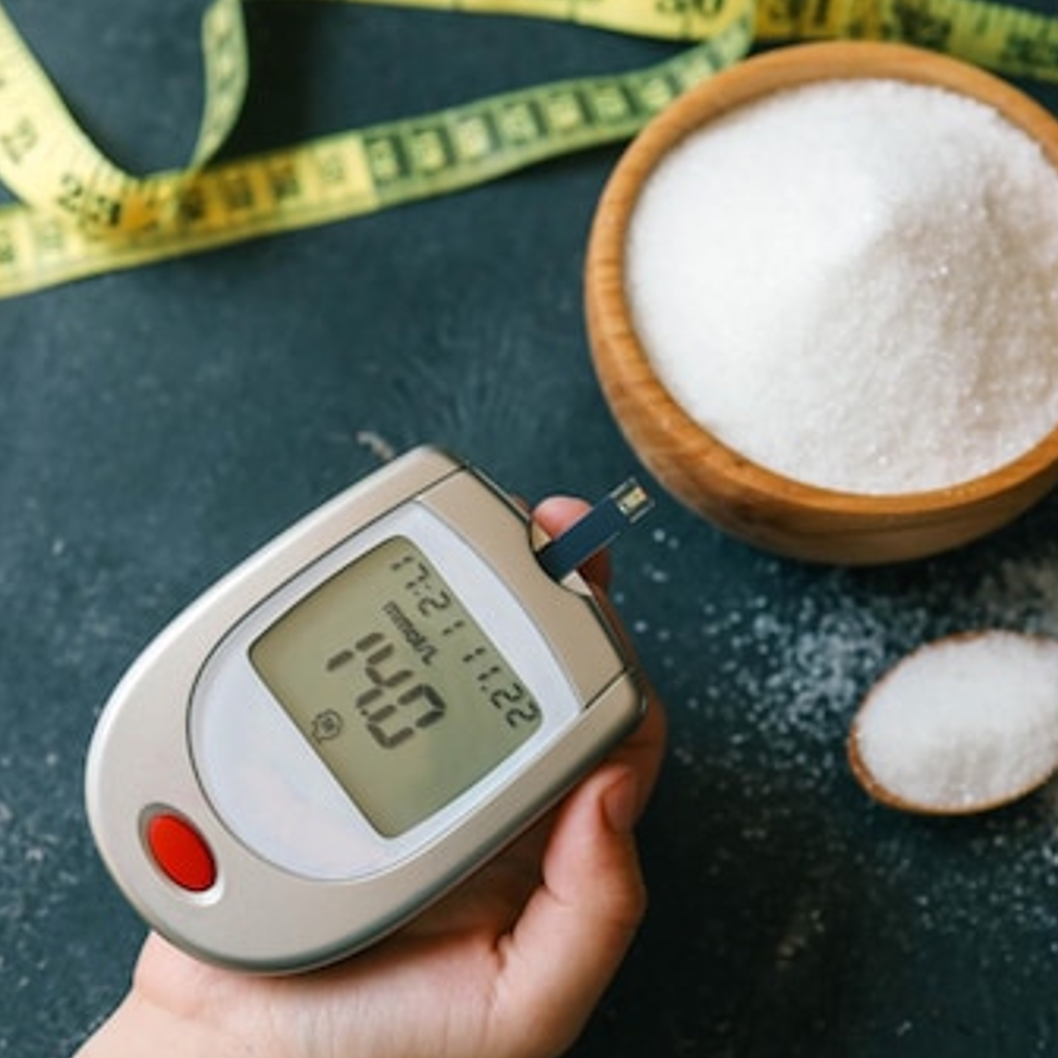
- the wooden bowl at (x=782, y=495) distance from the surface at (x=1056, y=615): 8.5 centimetres
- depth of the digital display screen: 51.8 centimetres
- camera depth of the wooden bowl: 54.1 centimetres
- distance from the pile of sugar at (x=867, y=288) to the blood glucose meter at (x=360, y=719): 12.5 centimetres
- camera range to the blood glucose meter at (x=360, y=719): 51.6 centimetres
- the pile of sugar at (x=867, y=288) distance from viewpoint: 54.9 centimetres
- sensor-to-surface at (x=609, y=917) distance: 51.8 centimetres
